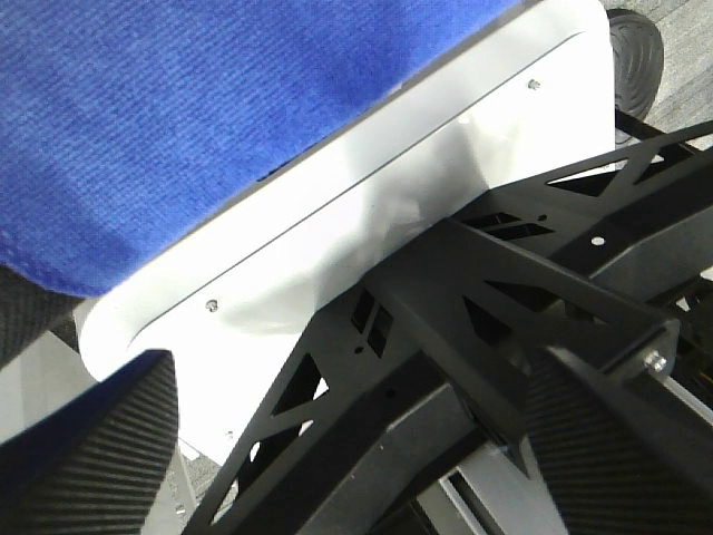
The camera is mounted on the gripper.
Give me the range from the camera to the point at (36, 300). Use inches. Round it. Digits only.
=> 5
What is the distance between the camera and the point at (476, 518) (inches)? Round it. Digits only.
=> 14
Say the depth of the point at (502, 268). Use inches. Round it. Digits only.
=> 13
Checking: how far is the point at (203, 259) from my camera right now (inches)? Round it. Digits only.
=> 15
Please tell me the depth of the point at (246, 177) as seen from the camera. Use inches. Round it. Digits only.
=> 5
